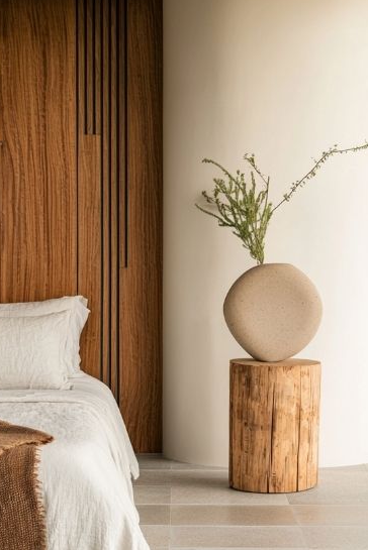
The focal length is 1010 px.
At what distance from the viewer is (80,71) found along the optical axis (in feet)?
18.1

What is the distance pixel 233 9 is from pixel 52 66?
1.05m

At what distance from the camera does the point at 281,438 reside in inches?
187

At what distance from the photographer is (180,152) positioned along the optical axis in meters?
5.31

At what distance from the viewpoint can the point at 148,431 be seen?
560cm

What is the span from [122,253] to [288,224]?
0.96 meters

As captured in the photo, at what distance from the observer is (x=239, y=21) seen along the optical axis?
5205 millimetres

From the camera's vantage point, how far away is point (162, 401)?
18.3ft

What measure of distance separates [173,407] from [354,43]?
2141 mm

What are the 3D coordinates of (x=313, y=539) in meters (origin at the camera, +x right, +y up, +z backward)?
(0.52, -1.06, -4.04)

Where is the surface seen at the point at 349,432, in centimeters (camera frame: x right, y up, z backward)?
(87, -83, -530)

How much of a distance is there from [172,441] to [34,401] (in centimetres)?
136

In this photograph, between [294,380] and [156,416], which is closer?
[294,380]

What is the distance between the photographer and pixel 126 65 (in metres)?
5.55

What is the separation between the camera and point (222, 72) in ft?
17.1

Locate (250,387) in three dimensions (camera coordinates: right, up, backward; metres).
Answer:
(0.31, -0.53, -4.76)

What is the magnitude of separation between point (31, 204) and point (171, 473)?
5.42 feet

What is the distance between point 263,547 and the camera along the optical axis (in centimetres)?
393

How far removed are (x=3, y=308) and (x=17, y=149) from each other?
2.98 ft
